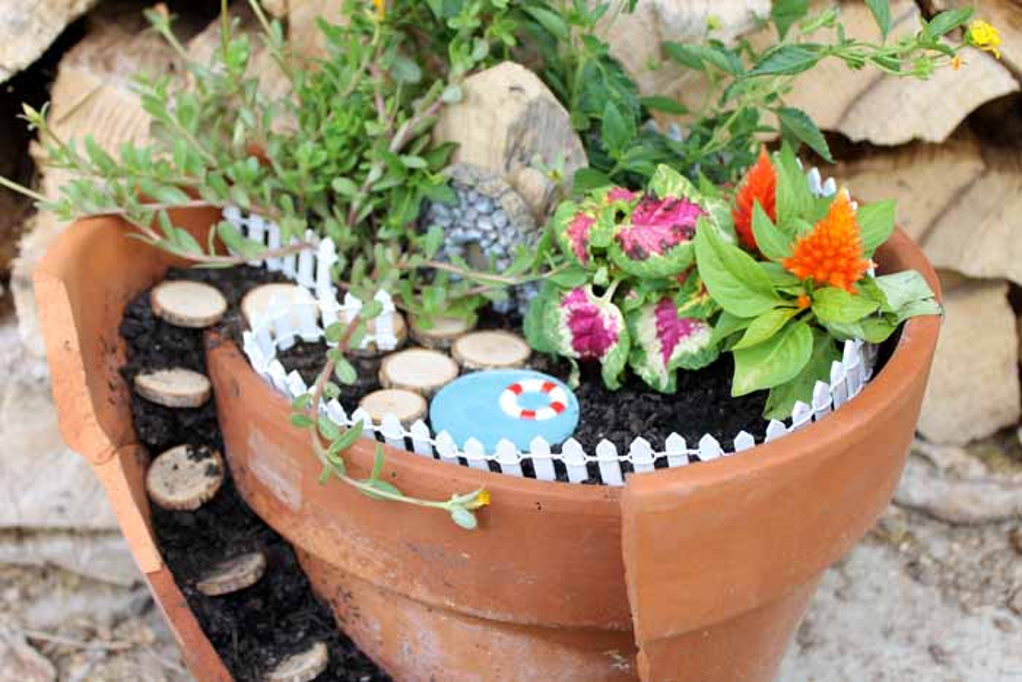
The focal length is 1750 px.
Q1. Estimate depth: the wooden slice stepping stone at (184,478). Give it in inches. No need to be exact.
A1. It's 27 in away.

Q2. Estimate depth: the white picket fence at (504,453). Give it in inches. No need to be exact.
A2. It's 24 in away.

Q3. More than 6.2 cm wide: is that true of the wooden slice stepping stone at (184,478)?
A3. No

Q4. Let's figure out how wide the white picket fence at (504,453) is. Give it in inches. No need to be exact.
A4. Somewhere near 9 in.

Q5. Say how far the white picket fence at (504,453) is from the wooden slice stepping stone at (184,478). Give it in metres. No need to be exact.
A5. My estimate is 0.15 m.

